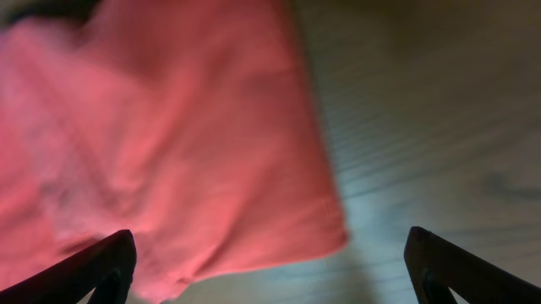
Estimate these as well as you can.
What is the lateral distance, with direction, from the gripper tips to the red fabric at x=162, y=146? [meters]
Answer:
left by 0.073 m
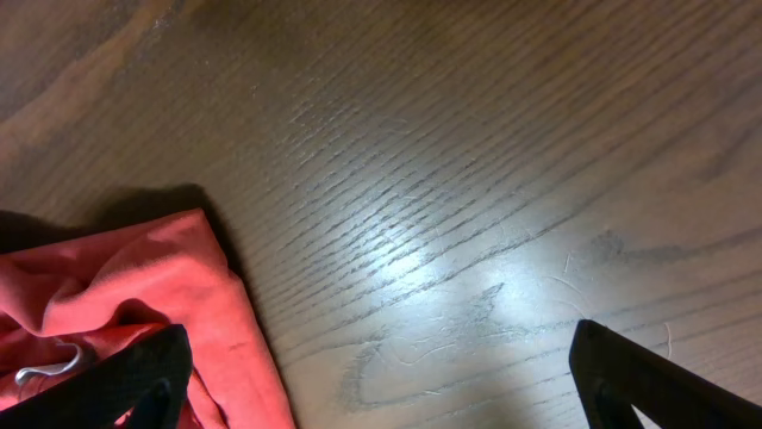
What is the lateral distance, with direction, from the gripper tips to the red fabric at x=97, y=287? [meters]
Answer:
left by 0.137 m
